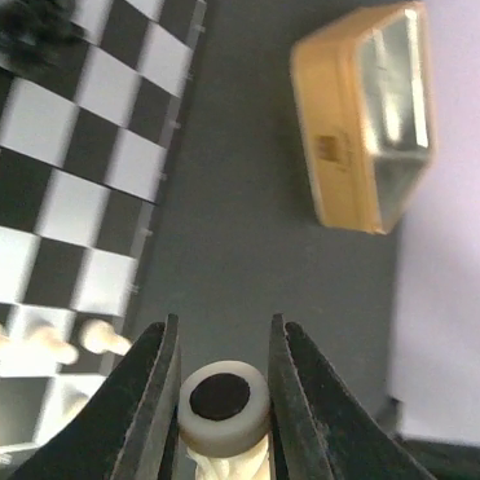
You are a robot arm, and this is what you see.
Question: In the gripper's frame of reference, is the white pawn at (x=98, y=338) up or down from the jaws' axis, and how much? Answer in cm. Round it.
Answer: Down by 11cm

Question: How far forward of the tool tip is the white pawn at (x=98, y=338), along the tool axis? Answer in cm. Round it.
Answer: 12cm

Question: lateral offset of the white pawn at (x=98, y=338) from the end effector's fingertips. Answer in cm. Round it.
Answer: Left by 6cm

